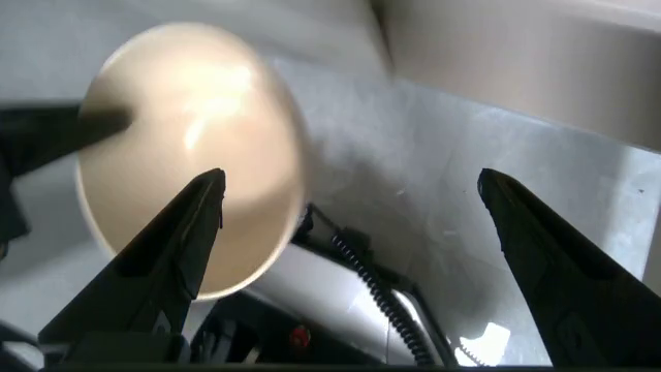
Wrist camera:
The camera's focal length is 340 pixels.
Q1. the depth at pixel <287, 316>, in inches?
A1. 19.2 inches

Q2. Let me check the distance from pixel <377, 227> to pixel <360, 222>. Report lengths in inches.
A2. 1.4 inches

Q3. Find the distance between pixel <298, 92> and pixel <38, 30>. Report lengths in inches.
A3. 16.4 inches

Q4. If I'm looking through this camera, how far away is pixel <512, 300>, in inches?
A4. 23.4 inches

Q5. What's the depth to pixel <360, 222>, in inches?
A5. 26.8 inches

